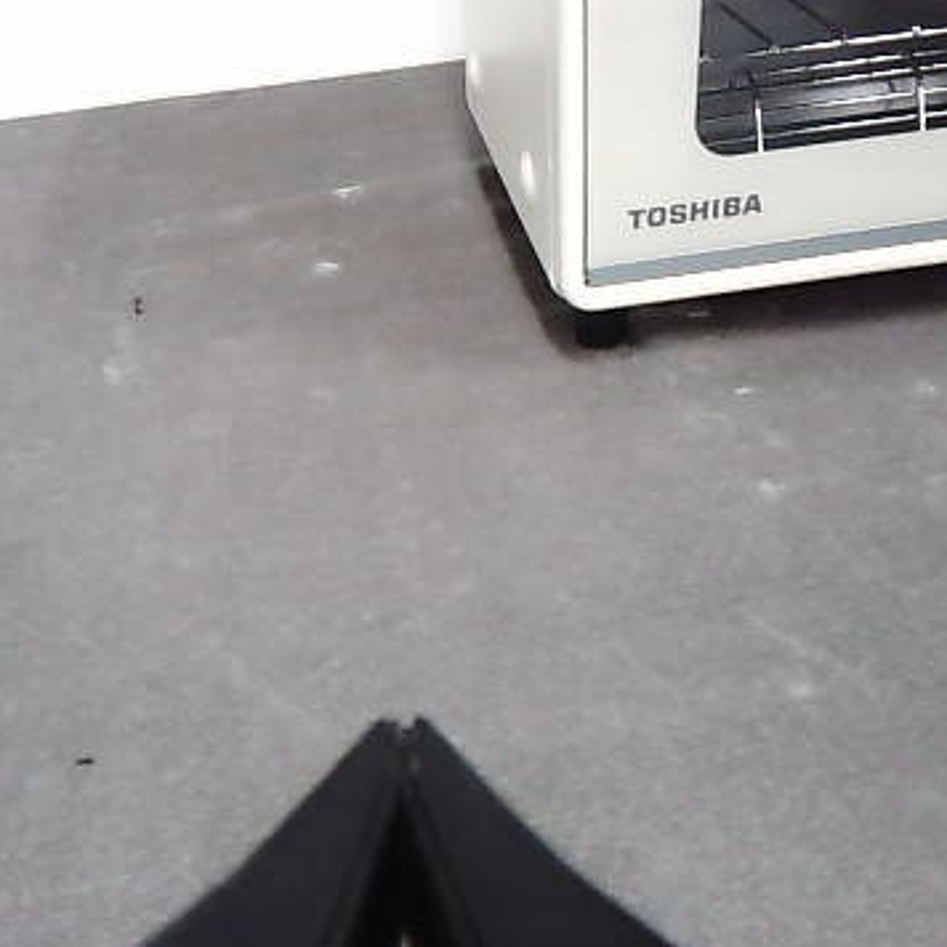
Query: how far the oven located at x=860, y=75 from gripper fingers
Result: 30.7 centimeters
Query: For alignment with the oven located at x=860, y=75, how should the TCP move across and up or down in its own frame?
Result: right 13.2 centimeters and up 6.7 centimeters
